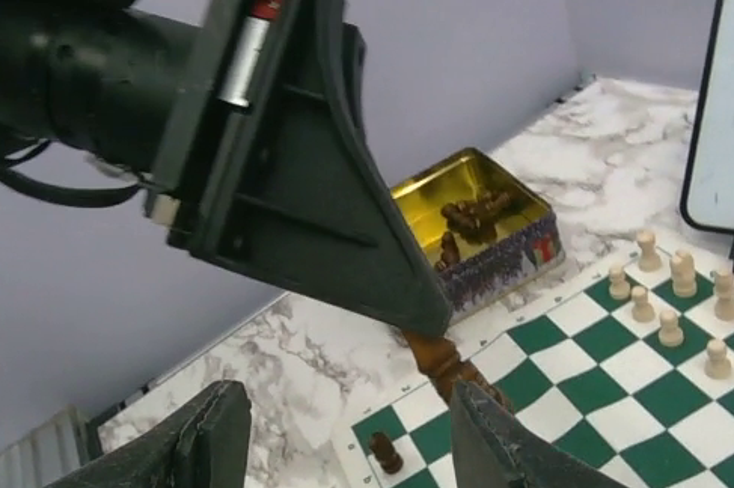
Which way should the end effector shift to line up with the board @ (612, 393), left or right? Hmm, right.
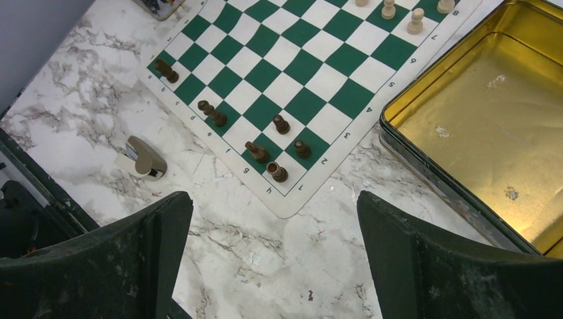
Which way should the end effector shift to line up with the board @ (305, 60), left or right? Hmm, right.
